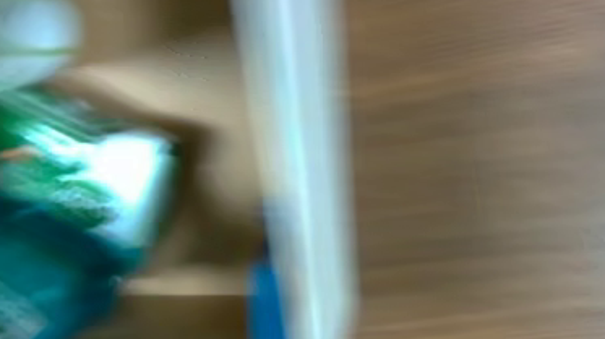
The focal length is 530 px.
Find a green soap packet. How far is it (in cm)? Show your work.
Pixel: (65, 159)
Opposite edges: (48, 210), (89, 109)
Size in pixels = √((89 − 48)² + (210 − 109)²) = 109 px
Actual size ≈ 5.1 cm
Distance from the camera = focal length × actual size / size in pixels = 530 × 5.1 / 109 = 24.8 cm
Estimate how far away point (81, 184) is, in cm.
24.0
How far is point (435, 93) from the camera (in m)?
0.24
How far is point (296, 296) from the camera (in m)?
0.16
